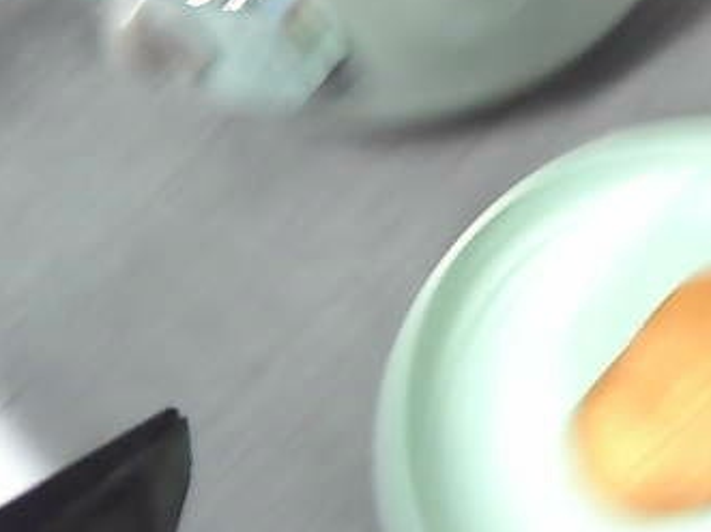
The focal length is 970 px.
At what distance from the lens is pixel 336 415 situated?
0.358 meters

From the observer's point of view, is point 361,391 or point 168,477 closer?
point 168,477

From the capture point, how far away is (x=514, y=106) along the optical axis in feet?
1.241

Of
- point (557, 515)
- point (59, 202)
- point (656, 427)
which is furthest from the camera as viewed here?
point (59, 202)

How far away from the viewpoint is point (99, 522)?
4.16 inches

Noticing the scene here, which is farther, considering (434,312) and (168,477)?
(434,312)

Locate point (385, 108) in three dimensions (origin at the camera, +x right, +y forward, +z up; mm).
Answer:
(10, 347, 57)

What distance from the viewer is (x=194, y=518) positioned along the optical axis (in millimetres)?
363

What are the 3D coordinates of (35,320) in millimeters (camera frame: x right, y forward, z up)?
(-128, 419, -21)

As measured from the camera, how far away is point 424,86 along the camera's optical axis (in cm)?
33.4

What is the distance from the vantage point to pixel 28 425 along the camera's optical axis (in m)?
0.401

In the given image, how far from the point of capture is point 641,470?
26.4 cm

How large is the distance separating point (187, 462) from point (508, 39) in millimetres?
226

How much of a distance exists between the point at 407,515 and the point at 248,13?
173mm

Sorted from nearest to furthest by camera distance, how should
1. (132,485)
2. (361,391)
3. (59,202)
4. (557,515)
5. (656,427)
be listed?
(132,485) → (656,427) → (557,515) → (361,391) → (59,202)

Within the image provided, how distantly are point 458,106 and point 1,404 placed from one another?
0.705ft

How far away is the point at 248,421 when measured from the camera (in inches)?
14.52

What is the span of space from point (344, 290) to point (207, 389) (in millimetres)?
63

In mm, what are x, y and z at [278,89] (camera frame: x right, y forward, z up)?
(-26, 336, 61)

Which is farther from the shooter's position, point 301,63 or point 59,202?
point 59,202

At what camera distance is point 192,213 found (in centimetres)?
41.2

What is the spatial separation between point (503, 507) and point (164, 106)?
0.232 m

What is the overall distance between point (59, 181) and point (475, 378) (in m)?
0.215
